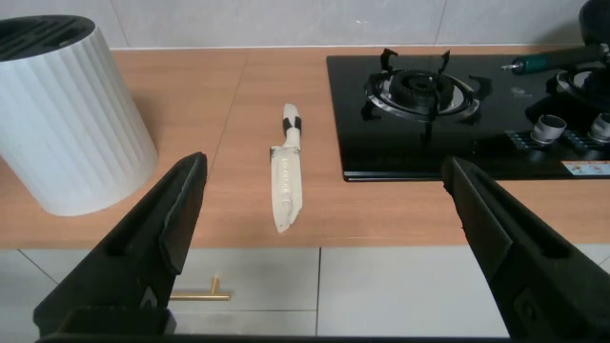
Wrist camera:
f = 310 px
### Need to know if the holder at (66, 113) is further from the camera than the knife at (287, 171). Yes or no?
no

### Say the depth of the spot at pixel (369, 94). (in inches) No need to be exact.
24 in

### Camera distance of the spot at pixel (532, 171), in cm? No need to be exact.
45 cm

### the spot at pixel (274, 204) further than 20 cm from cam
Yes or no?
yes

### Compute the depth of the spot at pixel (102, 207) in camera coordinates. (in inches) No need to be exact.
16 in

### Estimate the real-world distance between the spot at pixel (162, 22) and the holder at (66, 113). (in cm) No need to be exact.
58 cm

